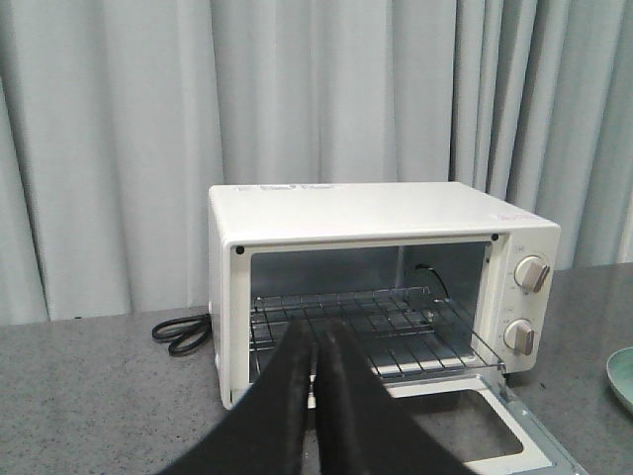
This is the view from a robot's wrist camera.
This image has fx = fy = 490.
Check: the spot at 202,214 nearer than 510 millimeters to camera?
nope
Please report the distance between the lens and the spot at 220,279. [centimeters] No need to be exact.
about 46 centimeters
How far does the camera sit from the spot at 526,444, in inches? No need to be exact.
about 18 inches
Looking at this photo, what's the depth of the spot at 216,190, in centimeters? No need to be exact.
about 60 centimeters
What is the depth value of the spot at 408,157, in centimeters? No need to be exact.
about 82 centimeters
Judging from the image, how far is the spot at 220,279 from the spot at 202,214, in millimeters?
about 255 millimeters
